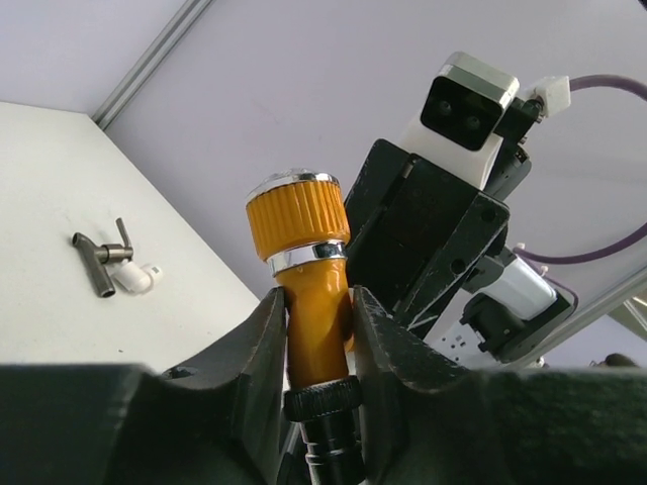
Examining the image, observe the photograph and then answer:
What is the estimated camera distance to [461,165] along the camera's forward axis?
0.238 metres

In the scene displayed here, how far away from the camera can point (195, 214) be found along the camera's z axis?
2.951 ft

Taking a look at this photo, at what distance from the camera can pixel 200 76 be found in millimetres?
840

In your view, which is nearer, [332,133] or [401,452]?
[401,452]

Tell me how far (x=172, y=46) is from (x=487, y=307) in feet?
2.618

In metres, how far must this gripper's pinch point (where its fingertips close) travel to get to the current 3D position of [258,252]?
0.029

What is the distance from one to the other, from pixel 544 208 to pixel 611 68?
276 mm

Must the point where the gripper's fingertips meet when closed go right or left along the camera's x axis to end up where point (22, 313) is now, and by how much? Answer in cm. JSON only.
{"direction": "left", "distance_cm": 33.4}

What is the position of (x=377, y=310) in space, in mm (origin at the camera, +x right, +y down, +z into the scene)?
(15, 18, 117)

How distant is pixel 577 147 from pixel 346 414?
0.841 metres

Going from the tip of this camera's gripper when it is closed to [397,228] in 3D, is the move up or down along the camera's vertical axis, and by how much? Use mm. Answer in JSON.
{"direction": "up", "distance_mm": 29}

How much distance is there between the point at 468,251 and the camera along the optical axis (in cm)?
21.6

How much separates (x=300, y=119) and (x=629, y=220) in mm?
690

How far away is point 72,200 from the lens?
621mm

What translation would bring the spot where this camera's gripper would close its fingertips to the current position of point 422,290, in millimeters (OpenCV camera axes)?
(52, 5, 59)

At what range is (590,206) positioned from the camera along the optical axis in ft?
2.559

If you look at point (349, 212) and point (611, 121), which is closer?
point (349, 212)

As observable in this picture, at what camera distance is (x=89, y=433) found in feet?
0.101

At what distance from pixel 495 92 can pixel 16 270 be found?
0.534m

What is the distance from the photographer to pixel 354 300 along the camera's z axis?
131mm

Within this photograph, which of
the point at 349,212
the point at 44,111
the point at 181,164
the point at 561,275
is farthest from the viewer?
the point at 181,164

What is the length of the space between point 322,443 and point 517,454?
96 millimetres

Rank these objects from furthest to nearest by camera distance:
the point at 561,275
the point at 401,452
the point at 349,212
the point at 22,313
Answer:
the point at 561,275 > the point at 22,313 > the point at 349,212 > the point at 401,452

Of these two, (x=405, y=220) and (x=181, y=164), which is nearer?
(x=405, y=220)

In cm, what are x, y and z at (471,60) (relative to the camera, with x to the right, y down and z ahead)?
(8.0, -10.3, 21.5)

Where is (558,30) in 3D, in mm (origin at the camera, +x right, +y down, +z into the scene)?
(431, -403, 726)

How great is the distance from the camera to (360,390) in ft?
0.397
